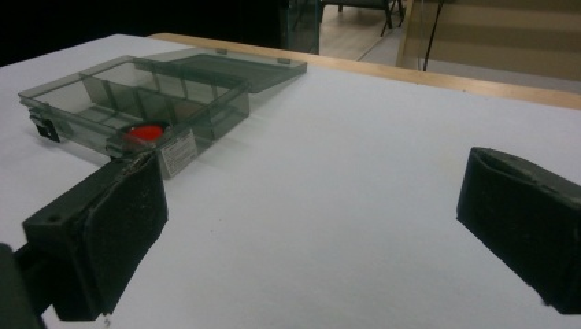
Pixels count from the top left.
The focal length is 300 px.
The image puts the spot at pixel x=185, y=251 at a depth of nineteen centimetres.
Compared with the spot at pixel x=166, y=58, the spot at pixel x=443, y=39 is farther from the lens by eighty-one centimetres.
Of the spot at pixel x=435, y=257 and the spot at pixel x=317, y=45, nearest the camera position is the spot at pixel x=435, y=257.
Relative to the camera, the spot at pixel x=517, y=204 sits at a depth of seven centimetres.
